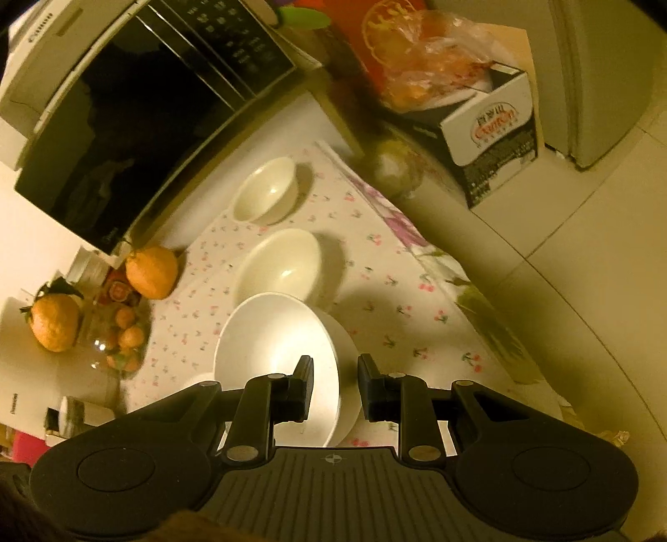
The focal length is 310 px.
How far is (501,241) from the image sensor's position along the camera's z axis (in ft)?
1.876

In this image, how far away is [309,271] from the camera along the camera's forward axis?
0.338m

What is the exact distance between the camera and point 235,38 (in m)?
0.320

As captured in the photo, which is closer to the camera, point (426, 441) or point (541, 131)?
point (426, 441)

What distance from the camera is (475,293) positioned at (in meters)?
0.250

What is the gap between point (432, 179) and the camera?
0.714 m

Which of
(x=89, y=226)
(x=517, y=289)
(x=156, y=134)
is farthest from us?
(x=517, y=289)

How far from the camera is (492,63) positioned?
0.454 metres

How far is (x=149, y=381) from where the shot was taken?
43.0 centimetres

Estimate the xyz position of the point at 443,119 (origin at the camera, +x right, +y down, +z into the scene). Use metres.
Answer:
(0.192, -0.299, 0.467)

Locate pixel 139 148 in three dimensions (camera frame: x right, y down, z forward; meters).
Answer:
(-0.296, -0.213, 0.370)

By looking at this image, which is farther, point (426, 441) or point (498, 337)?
point (498, 337)

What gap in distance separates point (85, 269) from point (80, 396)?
0.236m

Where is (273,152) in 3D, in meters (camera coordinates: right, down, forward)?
(-0.110, -0.246, 0.519)

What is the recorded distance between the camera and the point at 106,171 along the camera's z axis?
365mm

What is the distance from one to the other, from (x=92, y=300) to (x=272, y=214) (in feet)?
1.274

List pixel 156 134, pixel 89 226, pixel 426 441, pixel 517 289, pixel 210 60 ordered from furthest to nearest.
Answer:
1. pixel 517 289
2. pixel 89 226
3. pixel 156 134
4. pixel 210 60
5. pixel 426 441

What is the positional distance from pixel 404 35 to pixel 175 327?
2.215 feet

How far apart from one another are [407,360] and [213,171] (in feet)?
1.519

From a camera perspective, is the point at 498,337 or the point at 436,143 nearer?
the point at 498,337

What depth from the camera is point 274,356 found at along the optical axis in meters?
0.206

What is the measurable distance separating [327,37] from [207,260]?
535 mm

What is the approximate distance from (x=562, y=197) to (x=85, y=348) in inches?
38.84
